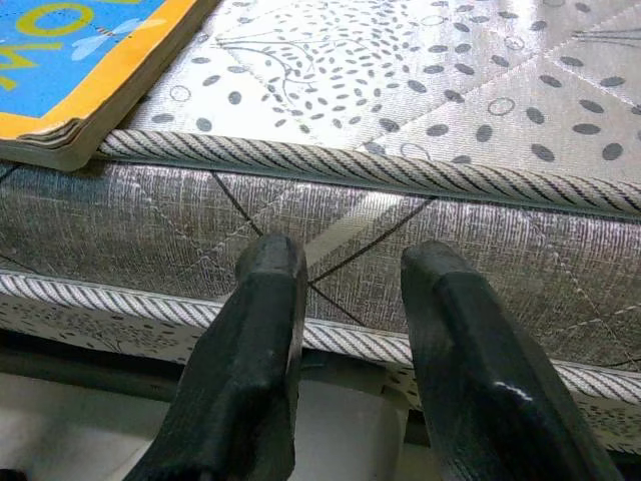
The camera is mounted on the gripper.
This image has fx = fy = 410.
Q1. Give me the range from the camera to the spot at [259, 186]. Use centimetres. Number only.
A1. 13.6

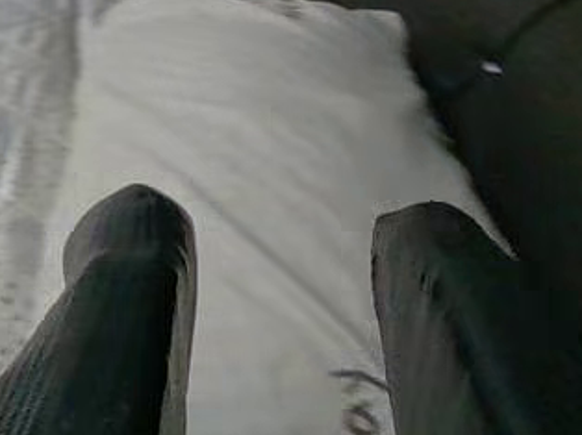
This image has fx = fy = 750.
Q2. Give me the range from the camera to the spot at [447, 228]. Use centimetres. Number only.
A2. 9.1

